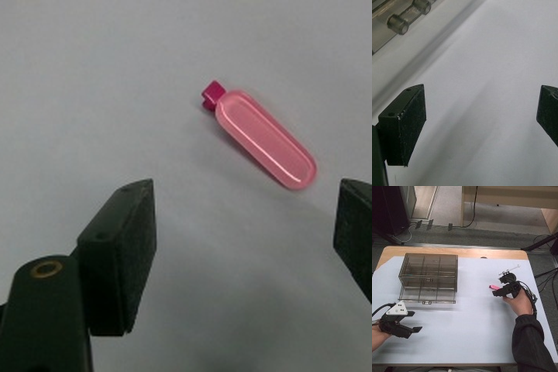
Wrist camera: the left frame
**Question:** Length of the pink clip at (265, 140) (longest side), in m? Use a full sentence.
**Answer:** Based on the photo, the length of the pink clip at (265, 140) is estimated at 0.05 metres.

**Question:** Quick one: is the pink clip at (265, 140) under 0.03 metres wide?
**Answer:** yes

